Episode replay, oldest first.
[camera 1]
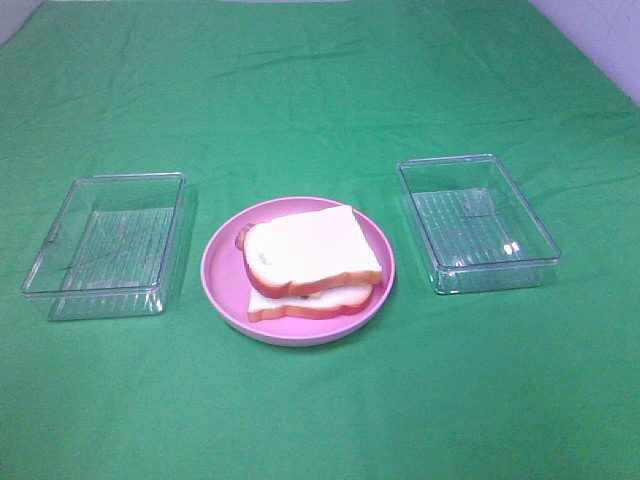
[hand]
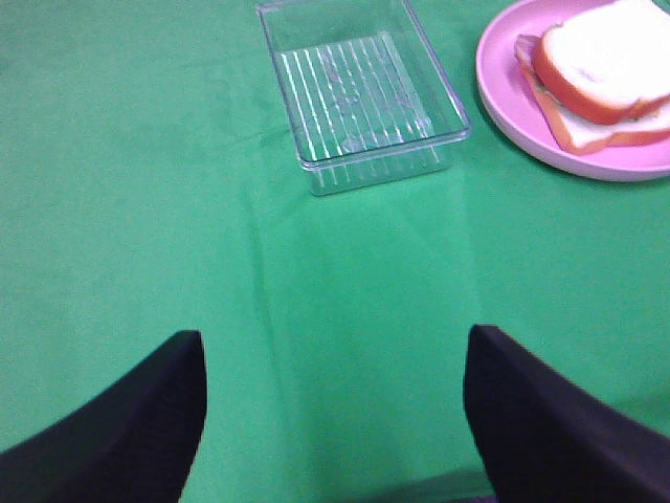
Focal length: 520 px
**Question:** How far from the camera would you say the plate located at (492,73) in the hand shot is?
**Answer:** 46.8 cm.

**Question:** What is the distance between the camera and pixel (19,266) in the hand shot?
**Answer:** 39.0 cm.

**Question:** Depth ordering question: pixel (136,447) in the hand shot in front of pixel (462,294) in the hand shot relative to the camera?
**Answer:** Yep.

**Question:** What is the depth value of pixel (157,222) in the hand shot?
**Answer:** 40.8 cm.

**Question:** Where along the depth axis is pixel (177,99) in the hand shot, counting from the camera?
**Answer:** 47.5 cm.

